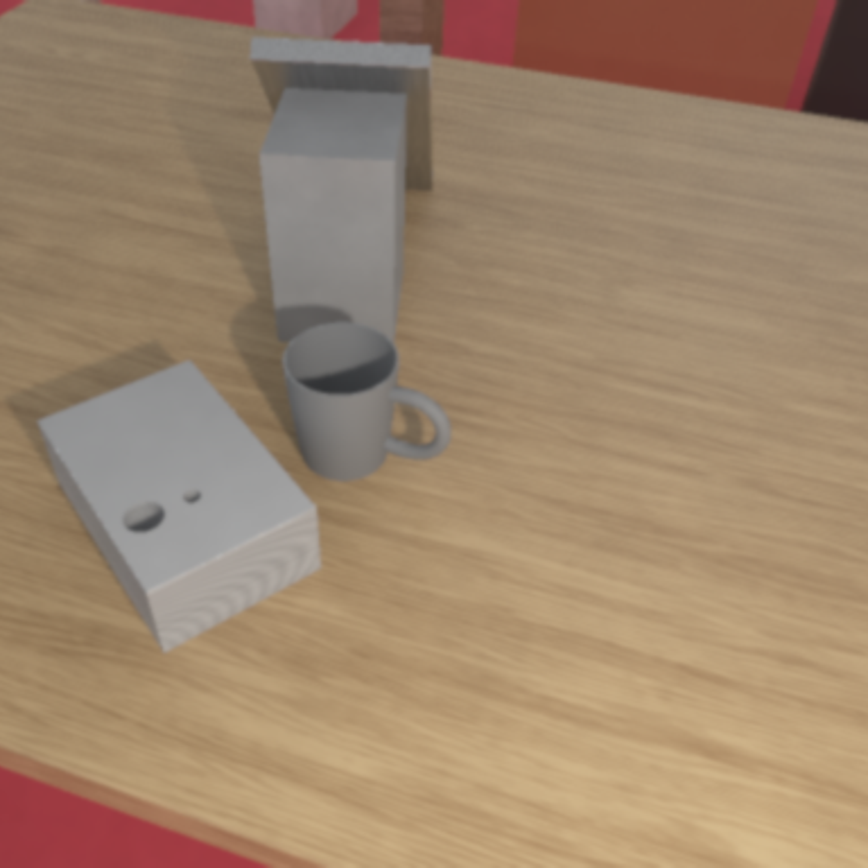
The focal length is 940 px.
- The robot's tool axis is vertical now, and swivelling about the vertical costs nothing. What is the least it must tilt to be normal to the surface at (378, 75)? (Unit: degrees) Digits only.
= 50
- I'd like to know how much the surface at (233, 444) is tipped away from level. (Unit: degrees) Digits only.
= 0
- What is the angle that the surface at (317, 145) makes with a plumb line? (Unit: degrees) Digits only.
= 89
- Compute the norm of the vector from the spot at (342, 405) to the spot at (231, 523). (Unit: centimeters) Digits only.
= 10
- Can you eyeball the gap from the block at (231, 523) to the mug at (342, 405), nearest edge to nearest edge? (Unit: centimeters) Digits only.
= 3
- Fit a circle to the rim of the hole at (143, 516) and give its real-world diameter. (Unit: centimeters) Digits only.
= 2
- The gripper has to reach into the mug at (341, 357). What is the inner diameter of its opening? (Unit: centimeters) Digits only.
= 7
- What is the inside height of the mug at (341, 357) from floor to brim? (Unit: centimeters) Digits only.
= 8
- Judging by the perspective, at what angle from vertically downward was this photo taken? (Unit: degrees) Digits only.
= 46
